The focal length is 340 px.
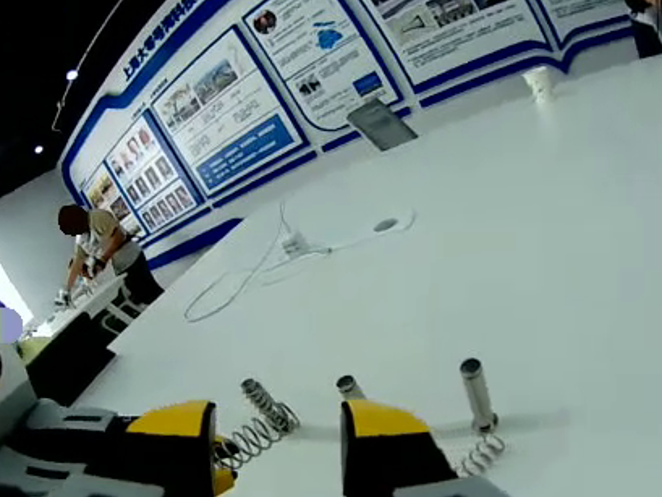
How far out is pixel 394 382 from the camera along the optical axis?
0.807 ft

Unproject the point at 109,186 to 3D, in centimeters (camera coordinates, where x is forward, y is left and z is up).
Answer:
(338.2, 261.2, 74.1)

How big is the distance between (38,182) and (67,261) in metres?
1.239

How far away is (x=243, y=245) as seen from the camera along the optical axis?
0.888m

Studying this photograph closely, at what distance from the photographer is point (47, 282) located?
325.7 centimetres

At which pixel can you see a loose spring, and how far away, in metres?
[479,452], 0.155 metres

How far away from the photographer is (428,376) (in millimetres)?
234

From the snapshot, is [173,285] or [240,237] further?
[240,237]

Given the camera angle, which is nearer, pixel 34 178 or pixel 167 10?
pixel 167 10

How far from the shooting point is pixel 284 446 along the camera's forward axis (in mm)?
233

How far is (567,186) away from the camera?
1.117ft

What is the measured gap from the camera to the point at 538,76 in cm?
63.2

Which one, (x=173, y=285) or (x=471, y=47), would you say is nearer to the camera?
(x=173, y=285)

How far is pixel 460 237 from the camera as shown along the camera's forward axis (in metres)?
0.384

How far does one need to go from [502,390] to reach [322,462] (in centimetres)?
13.0

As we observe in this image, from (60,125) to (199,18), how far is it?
2.688 meters

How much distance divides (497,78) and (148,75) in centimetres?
276.9

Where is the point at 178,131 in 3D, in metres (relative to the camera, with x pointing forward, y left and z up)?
(2.659, 1.315, 1.038)
